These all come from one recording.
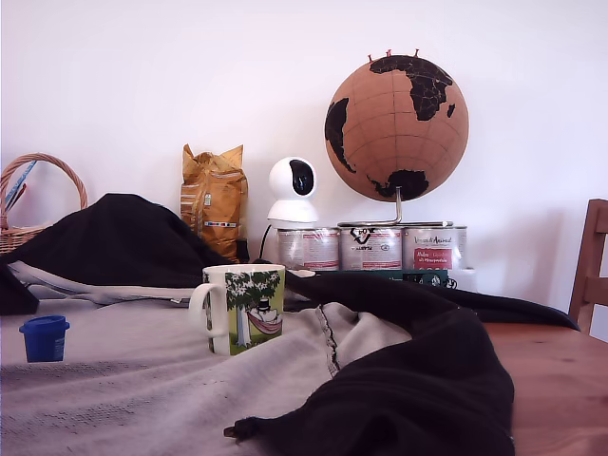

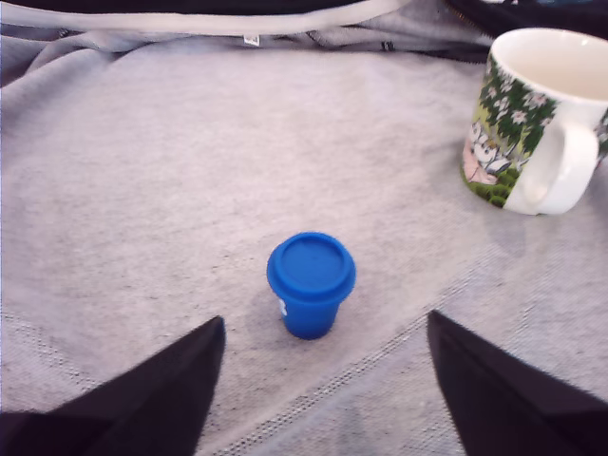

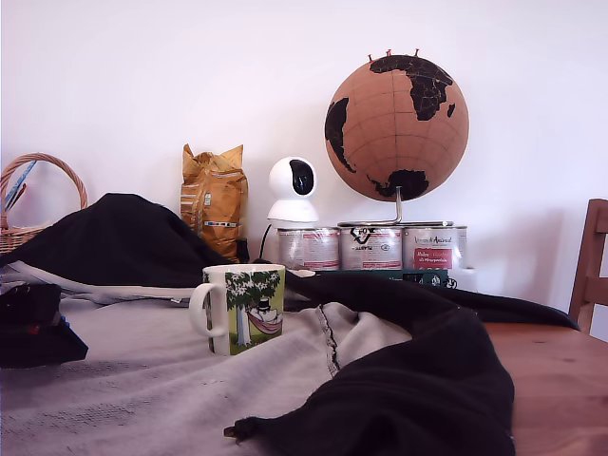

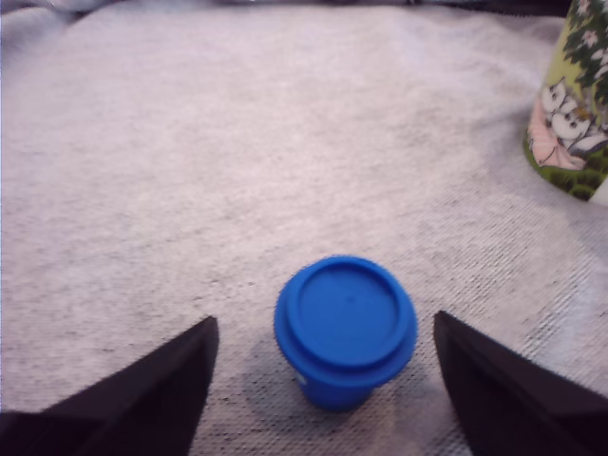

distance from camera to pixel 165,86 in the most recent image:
0.24 m.
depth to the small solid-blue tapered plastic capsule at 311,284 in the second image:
0.17 m.
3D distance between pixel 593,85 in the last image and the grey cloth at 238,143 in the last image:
0.15 m.
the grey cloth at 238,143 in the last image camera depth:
0.21 m.
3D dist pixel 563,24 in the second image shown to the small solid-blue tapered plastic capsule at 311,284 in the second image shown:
0.33 m.
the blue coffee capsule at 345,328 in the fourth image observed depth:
0.10 m.
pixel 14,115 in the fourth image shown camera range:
0.21 m.
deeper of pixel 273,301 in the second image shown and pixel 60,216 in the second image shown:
Pixel 60,216 in the second image shown.
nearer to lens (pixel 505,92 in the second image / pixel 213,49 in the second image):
Pixel 505,92 in the second image.
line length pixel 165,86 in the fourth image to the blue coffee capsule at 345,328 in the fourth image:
0.19 m.
